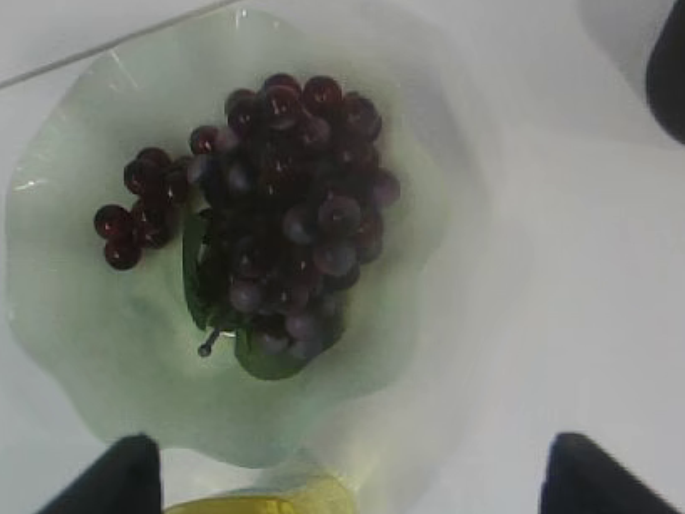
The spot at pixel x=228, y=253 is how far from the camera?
It's 0.39 meters away.
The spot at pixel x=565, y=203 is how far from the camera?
It's 0.42 meters away.
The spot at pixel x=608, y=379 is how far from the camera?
It's 0.40 meters away.
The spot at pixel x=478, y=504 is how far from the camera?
It's 0.40 meters away.
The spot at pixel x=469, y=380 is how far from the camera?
It's 0.41 meters away.
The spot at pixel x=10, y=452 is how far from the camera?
It's 0.45 meters away.
